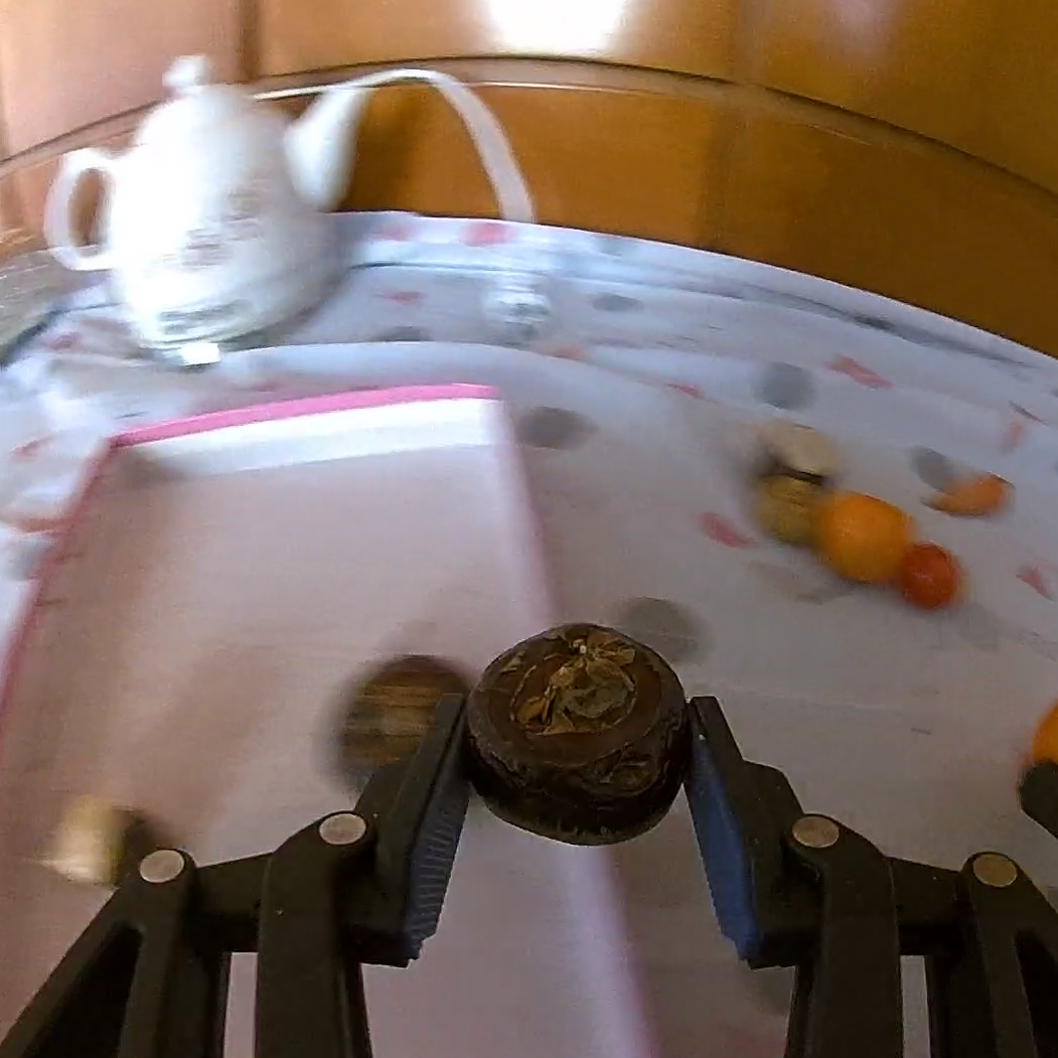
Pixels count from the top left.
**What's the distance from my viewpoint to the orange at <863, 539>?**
around 22.9 cm

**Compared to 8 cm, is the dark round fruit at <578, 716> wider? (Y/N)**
N

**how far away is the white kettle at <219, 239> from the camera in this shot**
around 28.0 cm

